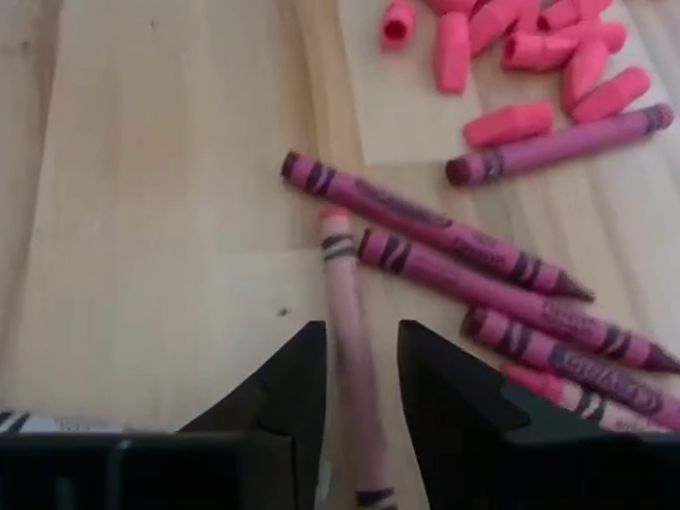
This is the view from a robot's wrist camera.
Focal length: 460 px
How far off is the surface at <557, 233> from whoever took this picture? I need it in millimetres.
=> Approx. 136 mm.
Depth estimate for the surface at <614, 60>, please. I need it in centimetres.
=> Approx. 16.7 cm.
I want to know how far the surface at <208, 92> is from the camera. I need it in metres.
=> Approx. 0.141 m.
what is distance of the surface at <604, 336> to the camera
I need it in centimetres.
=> Approx. 11.8 cm.
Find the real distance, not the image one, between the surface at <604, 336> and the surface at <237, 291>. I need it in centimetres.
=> Approx. 9.4 cm.
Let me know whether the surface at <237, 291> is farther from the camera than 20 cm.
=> No.
